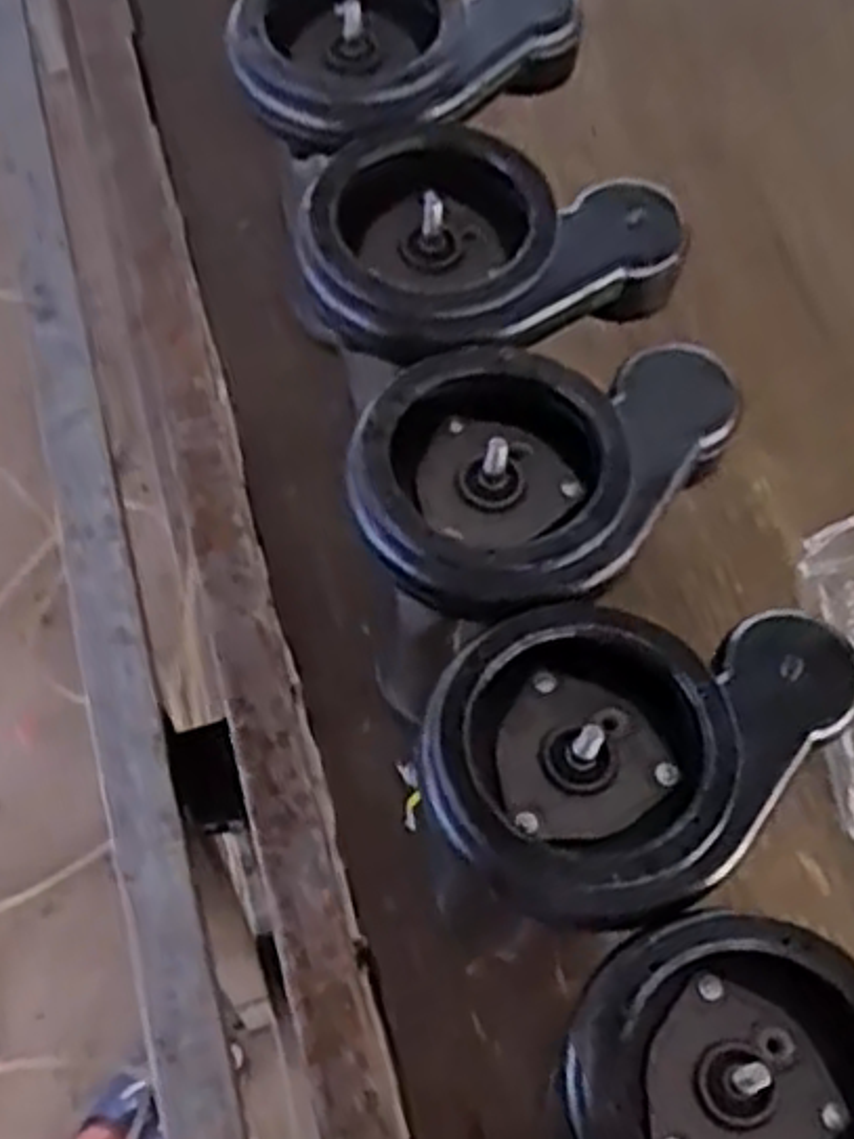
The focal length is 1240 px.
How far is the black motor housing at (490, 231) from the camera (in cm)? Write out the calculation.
Edge pixels: (296, 261), (674, 201)
Real size: about 16.9 cm
Size in the image = sqrt((674 - 296)^2 + (261 - 201)^2) = 383 px
Depth = focal length * real size / size in the image = 1240 * 16.9 / 383 = 54.7 cm
